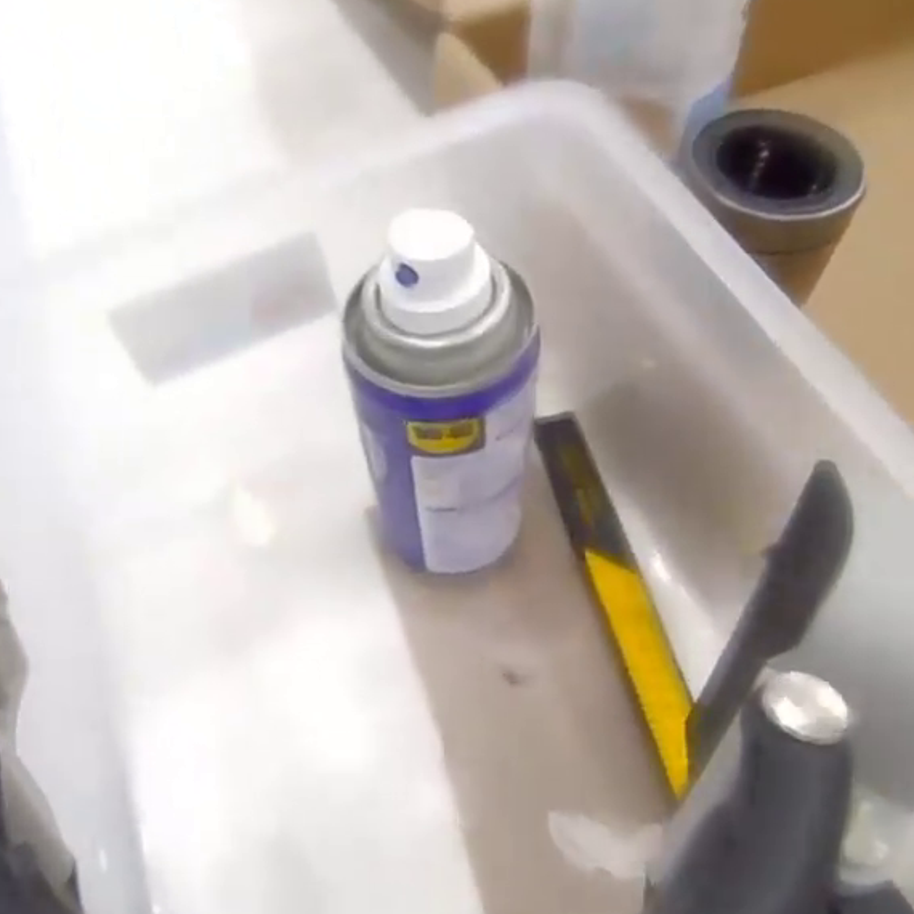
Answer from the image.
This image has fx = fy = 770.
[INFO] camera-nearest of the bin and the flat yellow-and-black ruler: The bin.
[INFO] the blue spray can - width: 4.1 cm.
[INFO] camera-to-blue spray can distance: 16.5 cm.
